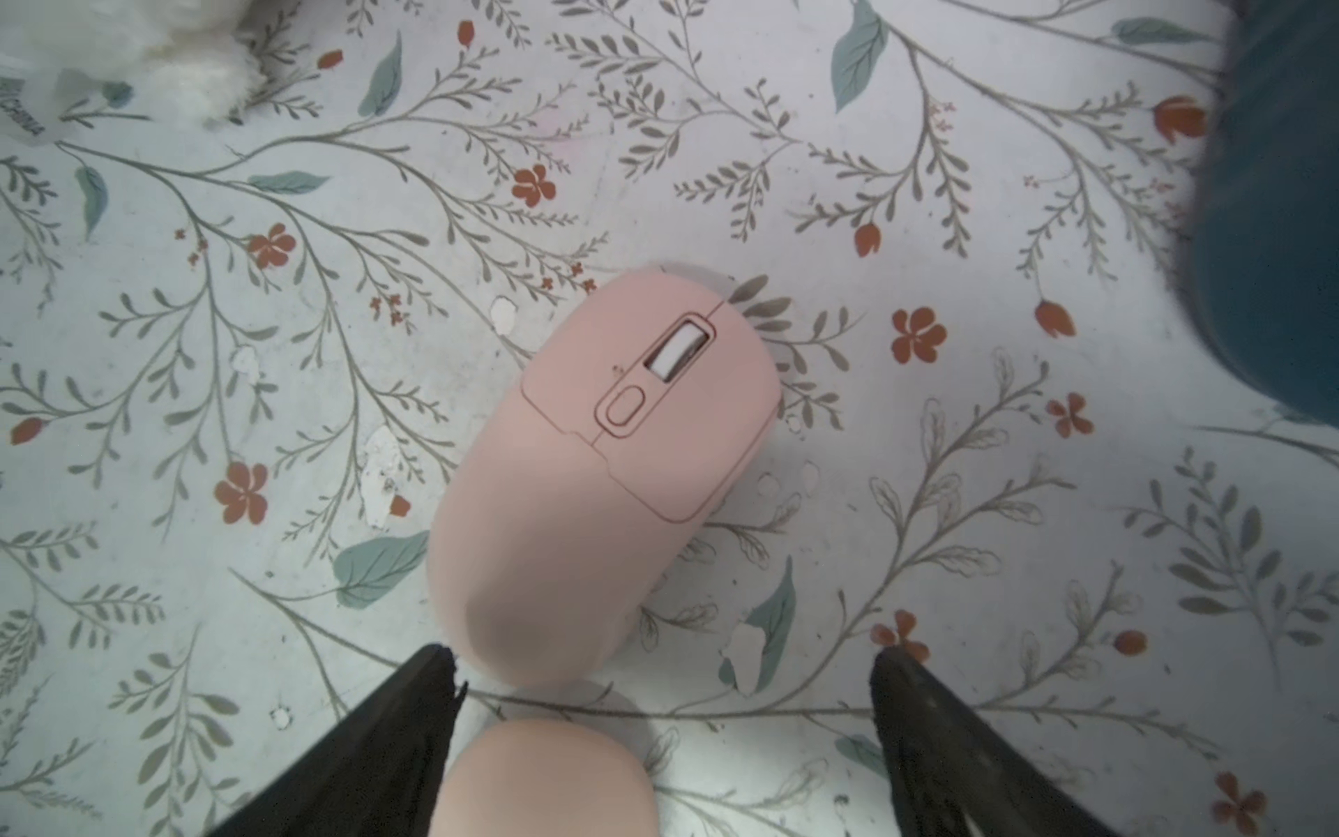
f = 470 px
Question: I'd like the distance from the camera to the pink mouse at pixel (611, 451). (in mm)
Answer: ~103 mm.

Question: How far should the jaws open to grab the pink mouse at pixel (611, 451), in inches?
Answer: ~2.1 in.

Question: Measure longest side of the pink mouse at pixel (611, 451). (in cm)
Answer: ~10.6 cm.

